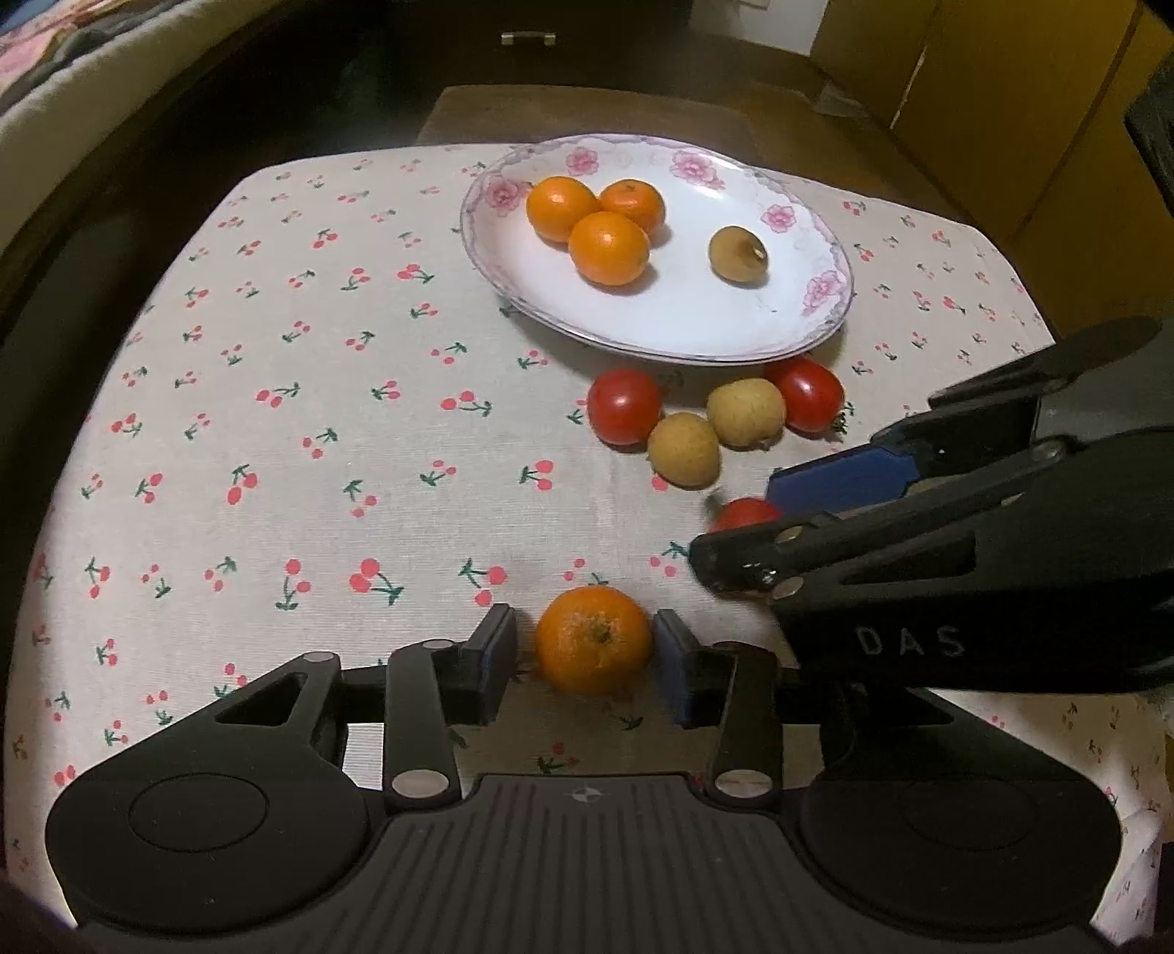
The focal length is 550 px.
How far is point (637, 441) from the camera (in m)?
0.197
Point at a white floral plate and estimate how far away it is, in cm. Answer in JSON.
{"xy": [682, 316], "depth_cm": 23.7}
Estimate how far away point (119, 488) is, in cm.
16.9
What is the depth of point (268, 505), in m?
0.178
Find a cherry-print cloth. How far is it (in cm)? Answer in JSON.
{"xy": [328, 445], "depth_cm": 19.3}
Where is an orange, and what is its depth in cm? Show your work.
Pixel: (593, 637)
Edges: (593, 585), (593, 694)
Span in the image = 694 - 585 = 109 px
Physical span ≈ 3.0 cm
Distance from the camera = focal length · physical span / span in the image = 550 · 3.0 / 109 = 15.1 cm
